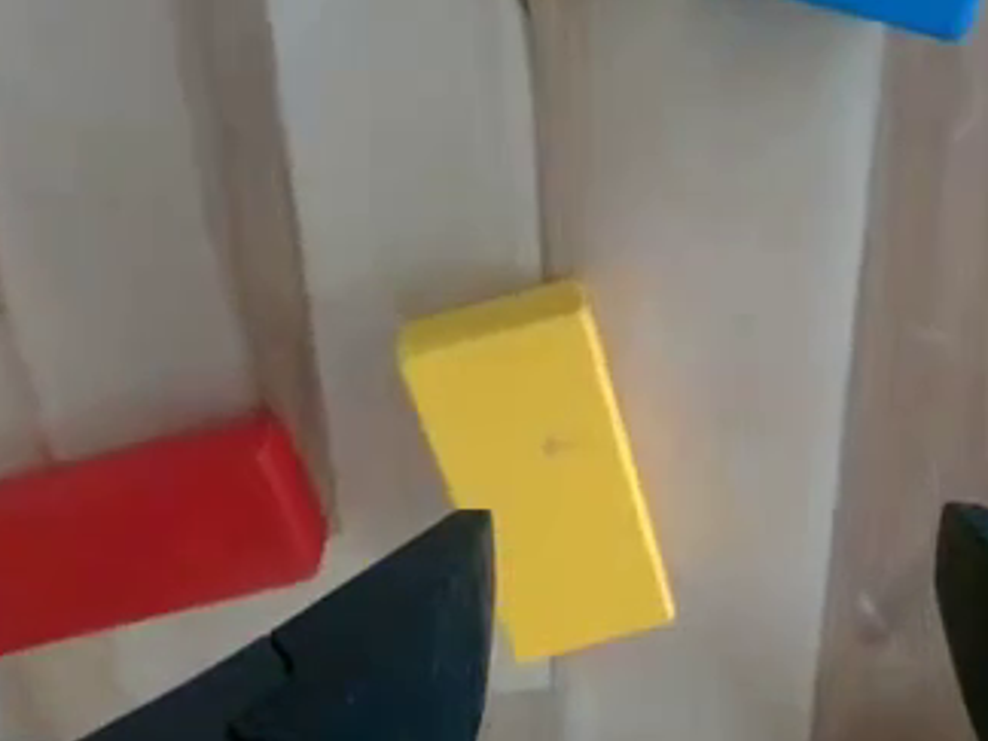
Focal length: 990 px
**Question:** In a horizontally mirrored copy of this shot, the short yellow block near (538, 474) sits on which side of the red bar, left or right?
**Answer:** left

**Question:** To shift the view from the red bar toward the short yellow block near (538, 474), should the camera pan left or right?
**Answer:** right

